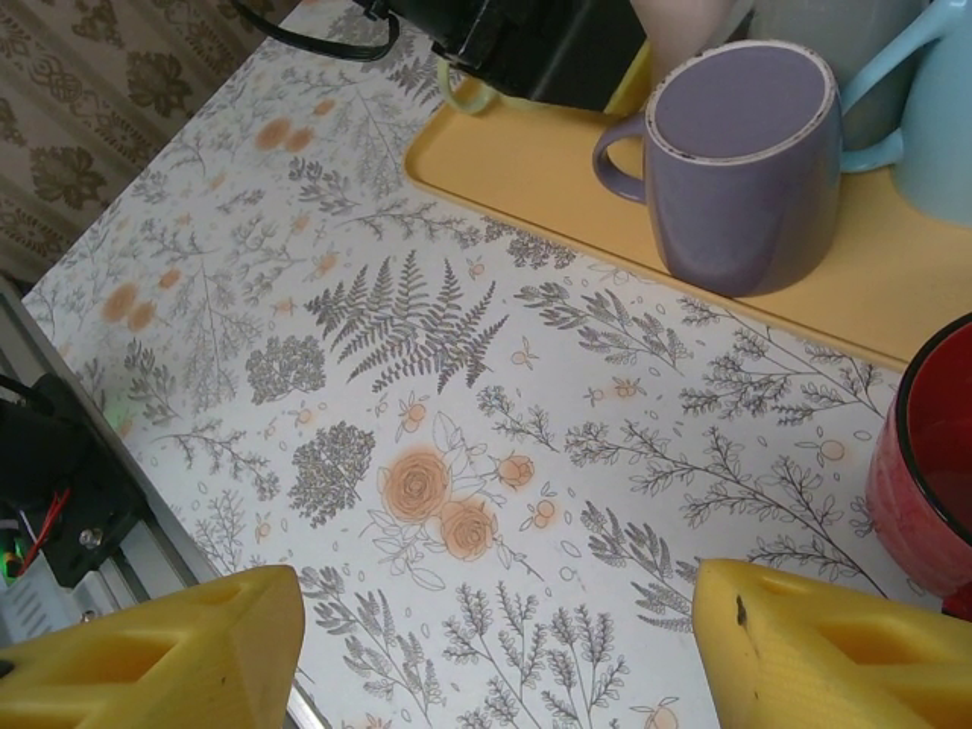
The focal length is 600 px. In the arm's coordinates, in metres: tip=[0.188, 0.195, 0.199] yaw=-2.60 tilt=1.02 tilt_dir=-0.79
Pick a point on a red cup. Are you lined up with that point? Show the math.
Red cup: at (919, 479)
Going straight down, the gripper lands at: (659, 661)
Offset right in the image ≈ 0.089 m
Offset up in the image ≈ 0.037 m
Image right, in the arm's axes = (cos(yaw), sin(yaw)) = (cos(-2.60), sin(-2.60)) = (-0.857, -0.516)
Image up, in the arm's axes = (-sin(yaw), cos(yaw)) = (0.516, -0.857)
Move = offset right × image right + offset up × image up = 0.089 × (-0.857, -0.516) + 0.037 × (0.516, -0.857) = (-0.057, -0.078) m
Goal = tip + move = (0.188, 0.195) + (-0.057, -0.078) = (0.131, 0.117) m
Length of the move = √((-0.057)² + (-0.078)²) = 0.097 m
Lined up (within 0.02 m)? 0.097 ≥ 0.02, so no
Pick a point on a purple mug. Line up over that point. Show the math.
Purple mug: at (740, 125)
Going straight down, the gripper lands at: (659, 661)
Offset right in the image ≈ 0.075 m
Offset up in the image ≈ 0.191 m
Image right, in the arm's axes = (cos(yaw), sin(yaw)) = (cos(-2.60), sin(-2.60)) = (-0.857, -0.516)
Image up, in the arm's axes = (-sin(yaw), cos(yaw)) = (0.516, -0.857)
Move = offset right × image right + offset up × image up = 0.075 × (-0.857, -0.516) + 0.191 × (0.516, -0.857) = (0.034, -0.202) m
Goal = tip + move = (0.188, 0.195) + (0.034, -0.202) = (0.222, -0.007) m
Length of the move = √(0.034² + (-0.202)²) = 0.205 m
Lined up already (within 0.02 m)? 0.205 ≥ 0.02, so no
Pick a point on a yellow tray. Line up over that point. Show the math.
Yellow tray: at (892, 281)
Going straight down, the gripper lands at: (659, 661)
Offset right in the image ≈ 0.133 m
Offset up in the image ≈ 0.152 m
Image right, in the arm's axes = (cos(yaw), sin(yaw)) = (cos(-2.60), sin(-2.60)) = (-0.857, -0.516)
Image up, in the arm's axes = (-sin(yaw), cos(yaw)) = (0.516, -0.857)
Move = offset right × image right + offset up × image up = 0.133 × (-0.857, -0.516) + 0.152 × (0.516, -0.857) = (-0.036, -0.199) m
Goal = tip + move = (0.188, 0.195) + (-0.036, -0.199) = (0.152, -0.004) m
Length of the move = √((-0.036)² + (-0.199)²) = 0.202 m
Lined up already (within 0.02 m)? 0.202 ≥ 0.02, so no
